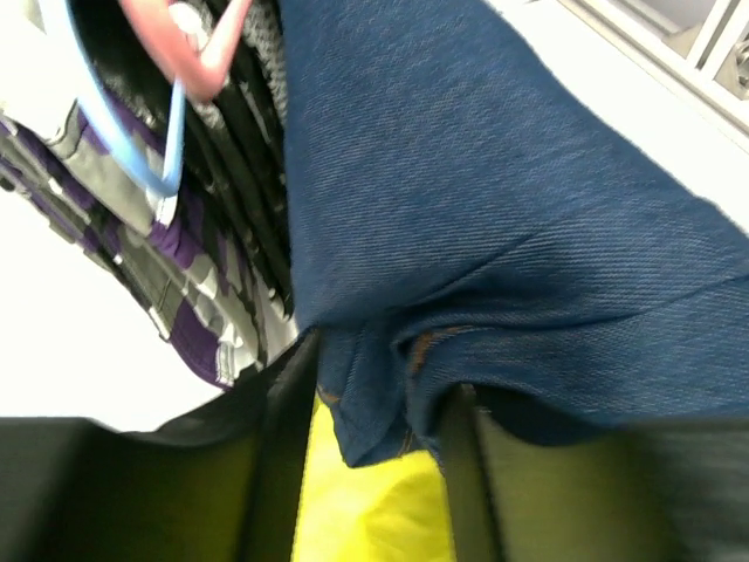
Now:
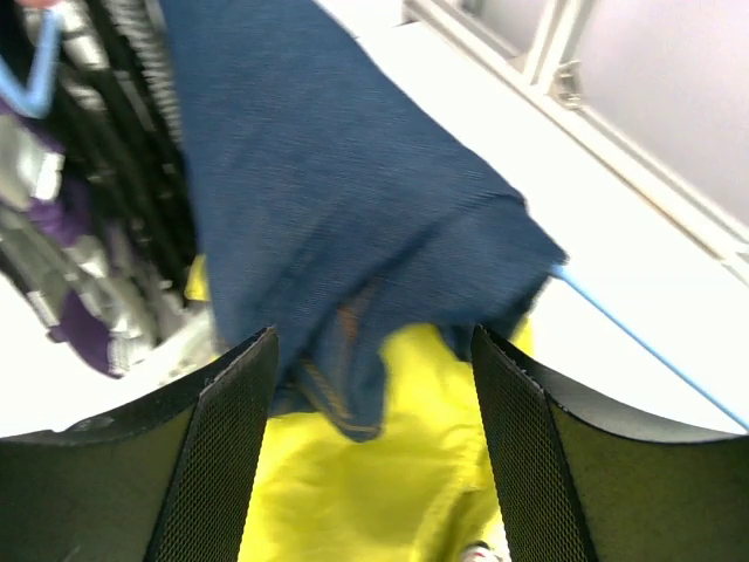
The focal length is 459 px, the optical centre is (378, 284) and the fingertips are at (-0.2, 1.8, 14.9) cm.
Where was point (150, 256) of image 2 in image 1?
[257, 265]
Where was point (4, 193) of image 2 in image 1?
[128, 219]
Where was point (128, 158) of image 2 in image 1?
[243, 172]
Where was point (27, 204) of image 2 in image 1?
[149, 230]
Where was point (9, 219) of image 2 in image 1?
[133, 238]
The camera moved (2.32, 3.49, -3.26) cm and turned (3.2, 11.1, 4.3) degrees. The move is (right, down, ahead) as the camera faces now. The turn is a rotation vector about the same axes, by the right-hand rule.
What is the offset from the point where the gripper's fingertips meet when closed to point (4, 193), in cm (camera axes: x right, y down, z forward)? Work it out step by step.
In image 1: (128, 219)
Lens distortion: small
Without the rotation = (128, 219) rotated by (-3.2, -11.1, -4.3) degrees = (-5, 263)
Parallax in y = 263 - 193 = 70 px
Pixels from centre = 263 - 284 = -21 px
Depth = (focal length * move down - pixels from centre * move ahead) / parallax = (459 * 3.49 - (-21) * (-3.26)) / 70 = (1601.91 - 68.46) / 70 = 1533.45 / 70 = 21.9 cm
Right of the camera ≈ -18.1 cm
Down from the camera ≈ -4.4 cm
From the fingertips = (right, down, depth) - fingertips = (-18.1, -4.4, 21.9) - (-0.2, 1.8, 14.9) = (-17.9, -6.2, 7.0) cm
Between the fingers? no
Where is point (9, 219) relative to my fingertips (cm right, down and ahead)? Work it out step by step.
In image 1: (133, 238)
Lens distortion: small
Without the rotation = (133, 238) rotated by (-3.2, -11.1, -4.3) degrees = (3, 284)
Parallax in y = 284 - 219 = 65 px
Pixels from centre = 284 - 284 = 0 px
Depth = (focal length * move down - pixels from centre * move ahead) / parallax = (459 * 3.49 - 0 * (-3.26)) / 65 = (1601.91 - 0) / 65 = 1601.91 / 65 = 24.6 cm
Right of the camera ≈ -20.0 cm
Down from the camera ≈ -3.5 cm
From the fingertips = (right, down, depth) - fingertips = (-20.0, -3.5, 24.6) - (-0.2, 1.8, 14.9) = (-19.8, -5.3, 9.7) cm
Between the fingers? no
